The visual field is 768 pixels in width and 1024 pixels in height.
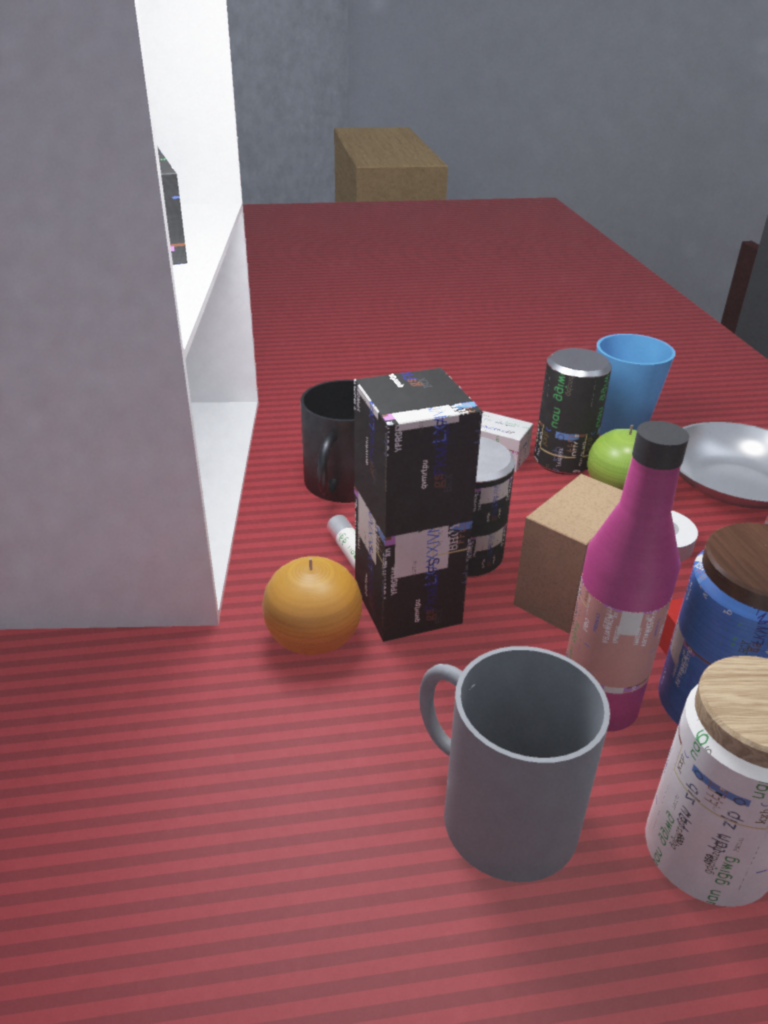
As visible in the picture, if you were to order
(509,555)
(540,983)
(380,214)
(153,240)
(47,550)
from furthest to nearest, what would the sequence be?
1. (380,214)
2. (509,555)
3. (47,550)
4. (153,240)
5. (540,983)

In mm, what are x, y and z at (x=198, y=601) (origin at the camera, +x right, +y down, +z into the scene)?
(-151, 73, 661)

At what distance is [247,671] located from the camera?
0.63 meters

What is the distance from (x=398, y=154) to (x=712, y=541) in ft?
7.75

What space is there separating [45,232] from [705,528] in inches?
25.06

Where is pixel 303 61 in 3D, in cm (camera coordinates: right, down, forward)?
(-39.6, -221.8, 399.3)

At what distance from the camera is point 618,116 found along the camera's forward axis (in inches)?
136.34

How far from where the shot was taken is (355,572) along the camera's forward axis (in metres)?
0.71

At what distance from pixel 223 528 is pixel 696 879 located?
49.5 centimetres

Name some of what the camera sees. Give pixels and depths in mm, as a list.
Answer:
- box [561,549]: 640 mm
- cup [633,379]: 889 mm

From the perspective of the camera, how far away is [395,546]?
61.0 cm

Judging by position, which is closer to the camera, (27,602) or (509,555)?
(27,602)

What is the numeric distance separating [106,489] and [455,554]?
0.878ft

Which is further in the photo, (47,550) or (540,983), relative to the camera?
(47,550)

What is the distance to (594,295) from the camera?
4.428 feet

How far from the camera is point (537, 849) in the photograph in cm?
47.5

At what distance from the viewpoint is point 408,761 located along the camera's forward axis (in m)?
0.57

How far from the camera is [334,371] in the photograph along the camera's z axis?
3.573ft
